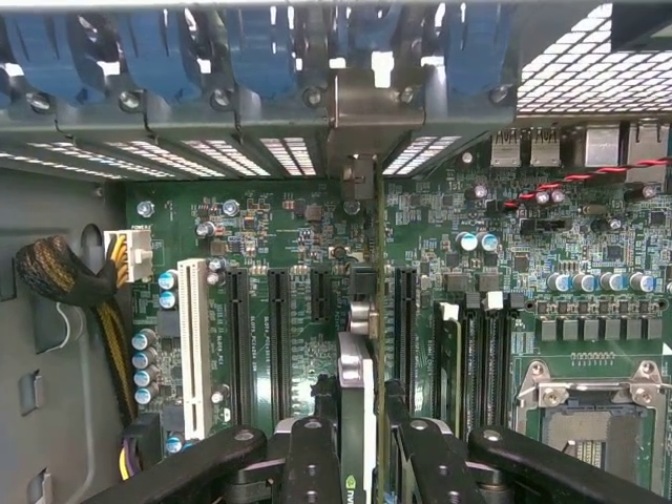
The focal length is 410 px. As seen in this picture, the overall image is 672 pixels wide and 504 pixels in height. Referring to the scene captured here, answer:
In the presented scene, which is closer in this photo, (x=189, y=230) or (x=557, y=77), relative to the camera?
(x=557, y=77)

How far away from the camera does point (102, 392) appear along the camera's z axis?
19.1cm

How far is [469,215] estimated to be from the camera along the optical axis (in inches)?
7.91

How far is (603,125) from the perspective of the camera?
16.8 centimetres

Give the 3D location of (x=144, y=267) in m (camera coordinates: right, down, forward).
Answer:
(-0.089, 0.005, 0.192)

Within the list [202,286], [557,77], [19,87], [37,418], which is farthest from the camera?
[202,286]

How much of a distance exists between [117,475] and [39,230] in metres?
0.126

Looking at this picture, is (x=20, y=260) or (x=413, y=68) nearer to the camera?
(x=413, y=68)

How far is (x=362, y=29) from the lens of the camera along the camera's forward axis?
0.080 m

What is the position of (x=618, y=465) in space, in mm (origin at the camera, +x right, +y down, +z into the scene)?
(145, 107, 209)

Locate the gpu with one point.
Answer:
(357,348)

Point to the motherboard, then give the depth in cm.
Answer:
[285, 242], 20.2 cm

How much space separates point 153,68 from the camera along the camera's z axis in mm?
78

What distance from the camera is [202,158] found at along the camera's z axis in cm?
13.5

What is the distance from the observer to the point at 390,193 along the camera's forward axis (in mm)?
201

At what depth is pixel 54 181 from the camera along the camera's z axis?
160mm

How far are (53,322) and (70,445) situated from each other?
54mm

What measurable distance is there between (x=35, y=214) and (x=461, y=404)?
20.4 centimetres

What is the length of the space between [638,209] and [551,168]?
1.97 inches
